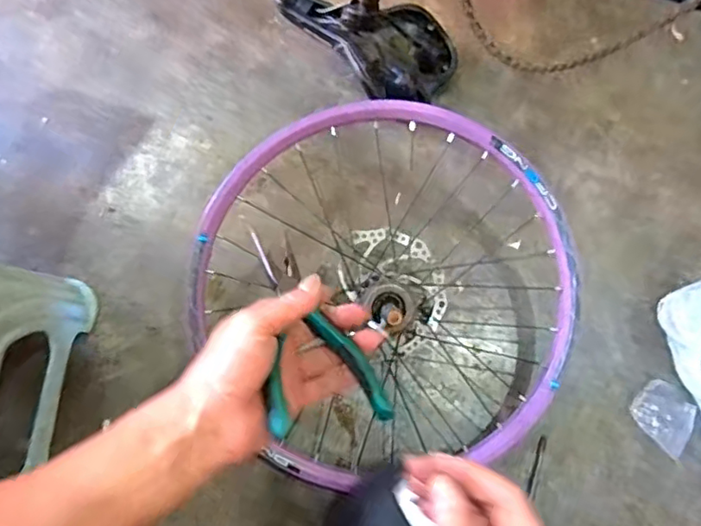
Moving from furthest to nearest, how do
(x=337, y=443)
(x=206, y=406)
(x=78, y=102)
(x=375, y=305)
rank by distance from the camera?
(x=78, y=102) → (x=337, y=443) → (x=375, y=305) → (x=206, y=406)

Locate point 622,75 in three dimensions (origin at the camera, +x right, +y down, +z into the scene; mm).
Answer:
(368, -255, 813)

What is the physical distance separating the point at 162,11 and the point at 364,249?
0.443 m

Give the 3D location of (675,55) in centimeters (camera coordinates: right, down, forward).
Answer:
(44.6, -28.5, 82.6)

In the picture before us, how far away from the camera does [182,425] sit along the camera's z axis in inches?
14.08

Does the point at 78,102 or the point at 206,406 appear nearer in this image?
the point at 206,406

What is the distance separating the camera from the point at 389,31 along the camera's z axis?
756mm

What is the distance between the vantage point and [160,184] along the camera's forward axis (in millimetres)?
726

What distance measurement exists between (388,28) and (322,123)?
9.06 inches

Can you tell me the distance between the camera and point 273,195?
73.4cm

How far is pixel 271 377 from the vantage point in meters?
0.399

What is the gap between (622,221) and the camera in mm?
771

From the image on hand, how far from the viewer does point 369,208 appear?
745 millimetres

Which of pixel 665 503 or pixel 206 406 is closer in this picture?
pixel 206 406

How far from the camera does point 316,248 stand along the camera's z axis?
28.48 inches

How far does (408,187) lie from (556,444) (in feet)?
1.153

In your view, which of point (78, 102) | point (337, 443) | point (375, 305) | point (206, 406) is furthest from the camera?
point (78, 102)

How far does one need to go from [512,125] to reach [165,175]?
47.0 centimetres

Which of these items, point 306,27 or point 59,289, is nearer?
point 59,289

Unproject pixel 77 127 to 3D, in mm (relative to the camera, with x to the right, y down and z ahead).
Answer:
(-351, -174, 736)

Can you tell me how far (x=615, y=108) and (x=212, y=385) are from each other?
0.686 metres

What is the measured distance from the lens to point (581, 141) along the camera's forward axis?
79.4 centimetres

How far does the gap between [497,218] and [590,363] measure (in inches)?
8.12
